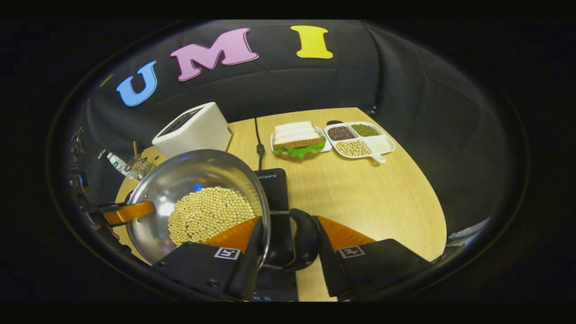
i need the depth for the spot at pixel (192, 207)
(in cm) Maybe 18 centimetres.
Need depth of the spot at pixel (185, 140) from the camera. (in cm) Depth: 21 centimetres.
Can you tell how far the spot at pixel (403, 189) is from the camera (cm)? It's about 20 centimetres away.
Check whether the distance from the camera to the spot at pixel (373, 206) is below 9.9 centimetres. No.
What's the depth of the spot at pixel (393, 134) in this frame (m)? Somewhere near 0.59 metres.
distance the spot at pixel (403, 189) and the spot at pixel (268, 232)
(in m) About 0.28 metres.
